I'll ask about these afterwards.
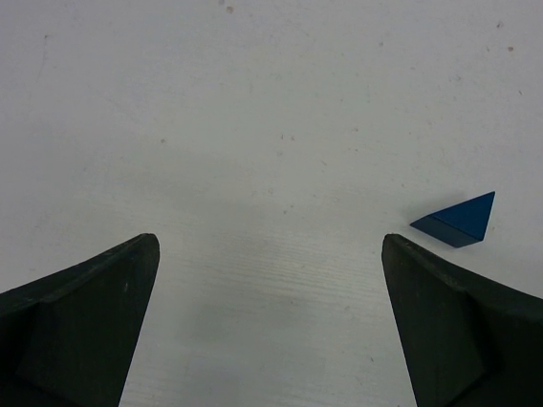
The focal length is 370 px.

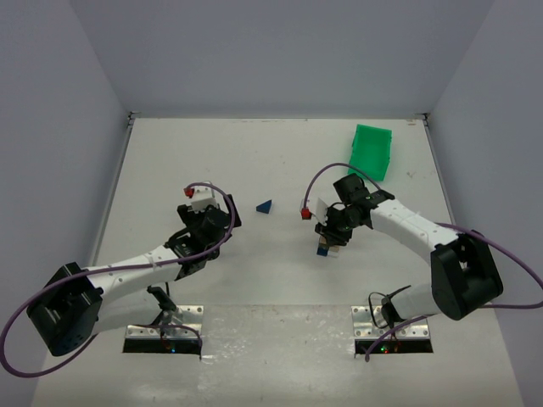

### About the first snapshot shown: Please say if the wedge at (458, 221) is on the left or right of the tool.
Right, as far as I can tell.

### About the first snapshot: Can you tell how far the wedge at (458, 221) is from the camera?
Estimated at 25.3 cm.

